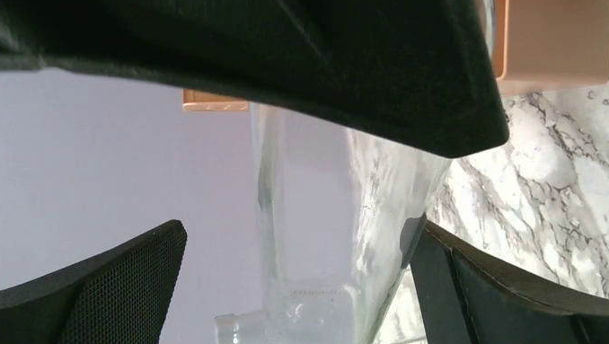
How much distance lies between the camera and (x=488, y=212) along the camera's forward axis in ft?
1.204

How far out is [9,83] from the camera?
62.4cm

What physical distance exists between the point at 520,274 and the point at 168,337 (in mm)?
578

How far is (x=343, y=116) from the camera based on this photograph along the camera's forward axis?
7.4cm

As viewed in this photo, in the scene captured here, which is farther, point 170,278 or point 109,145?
point 109,145

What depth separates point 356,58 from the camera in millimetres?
67

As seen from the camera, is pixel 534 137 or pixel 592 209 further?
pixel 534 137

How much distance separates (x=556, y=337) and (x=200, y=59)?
74 millimetres

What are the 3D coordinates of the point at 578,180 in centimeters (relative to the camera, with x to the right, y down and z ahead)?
(20.1, 0.6, 27.7)

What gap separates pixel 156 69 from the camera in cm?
6.5

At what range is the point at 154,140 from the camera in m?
0.653

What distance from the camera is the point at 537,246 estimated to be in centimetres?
31.4

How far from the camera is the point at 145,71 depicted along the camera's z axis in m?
0.065

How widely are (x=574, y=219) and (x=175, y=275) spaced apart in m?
0.285

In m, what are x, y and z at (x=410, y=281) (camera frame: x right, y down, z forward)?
(0.141, 0.146, 0.513)

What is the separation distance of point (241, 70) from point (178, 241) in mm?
94

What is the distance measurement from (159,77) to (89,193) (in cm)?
61.8

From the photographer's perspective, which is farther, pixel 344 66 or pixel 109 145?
pixel 109 145

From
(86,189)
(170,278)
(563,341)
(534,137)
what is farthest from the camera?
(86,189)

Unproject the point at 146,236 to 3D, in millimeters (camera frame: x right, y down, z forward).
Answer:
(-50, 20, 123)

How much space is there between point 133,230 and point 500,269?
597 millimetres

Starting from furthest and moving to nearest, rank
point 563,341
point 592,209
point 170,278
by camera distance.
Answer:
point 592,209 > point 170,278 > point 563,341

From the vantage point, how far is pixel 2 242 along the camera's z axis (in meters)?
0.550
